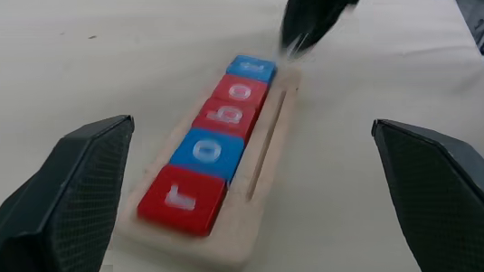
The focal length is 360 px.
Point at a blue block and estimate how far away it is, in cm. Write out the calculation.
Pixel: (209, 153)
Edge pixels: (181, 142), (238, 162)
Span in pixels = √((238 - 181)² + (162 - 142)²) = 60 px
Actual span ≈ 3.1 cm
Distance from the camera = focal length × actual span / span in pixels = 360 × 3.1 / 60 = 18.6 cm
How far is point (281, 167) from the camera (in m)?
0.20
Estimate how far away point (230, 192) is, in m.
0.17
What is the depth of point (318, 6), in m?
0.25
